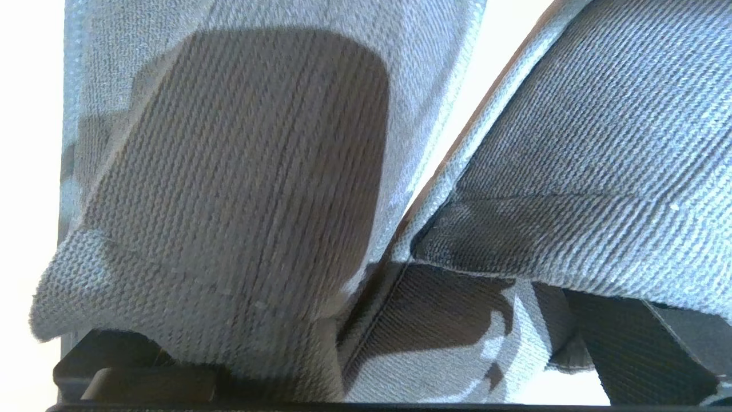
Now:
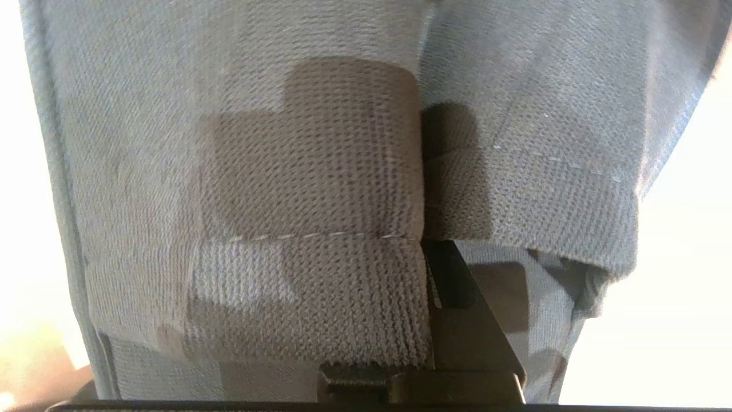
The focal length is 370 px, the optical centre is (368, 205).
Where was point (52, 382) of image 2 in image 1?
out of view
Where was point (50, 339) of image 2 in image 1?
out of view
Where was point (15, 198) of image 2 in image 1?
out of view
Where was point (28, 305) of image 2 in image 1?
out of view
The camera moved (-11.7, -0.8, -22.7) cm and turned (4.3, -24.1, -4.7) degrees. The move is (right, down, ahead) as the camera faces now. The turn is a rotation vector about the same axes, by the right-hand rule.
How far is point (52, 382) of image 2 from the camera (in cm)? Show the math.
Same point in image 1: out of view, so can't triangulate
Depth by eye ≈ 56.3 cm
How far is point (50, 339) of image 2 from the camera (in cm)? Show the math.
Same point in image 1: out of view, so can't triangulate
Depth by eye ≈ 54.0 cm
